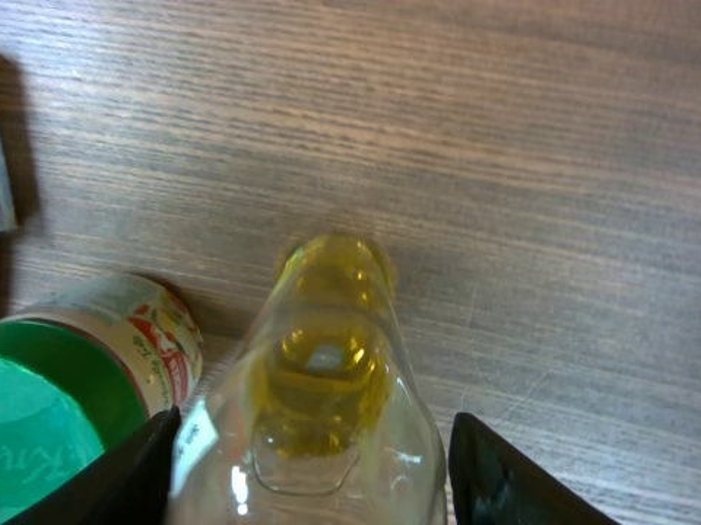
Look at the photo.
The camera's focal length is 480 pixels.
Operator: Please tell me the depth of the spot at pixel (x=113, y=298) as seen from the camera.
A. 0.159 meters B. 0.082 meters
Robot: A
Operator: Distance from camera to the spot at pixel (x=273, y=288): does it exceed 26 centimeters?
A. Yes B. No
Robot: B
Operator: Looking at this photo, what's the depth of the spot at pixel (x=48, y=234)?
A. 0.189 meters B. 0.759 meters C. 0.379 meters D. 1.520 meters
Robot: A
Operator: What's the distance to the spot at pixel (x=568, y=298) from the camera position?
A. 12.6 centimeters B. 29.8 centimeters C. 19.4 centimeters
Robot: C
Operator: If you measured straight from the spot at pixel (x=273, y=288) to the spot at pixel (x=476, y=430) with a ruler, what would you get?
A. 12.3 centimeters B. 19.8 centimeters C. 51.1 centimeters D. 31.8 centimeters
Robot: A
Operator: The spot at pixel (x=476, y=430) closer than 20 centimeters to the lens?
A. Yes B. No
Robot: A
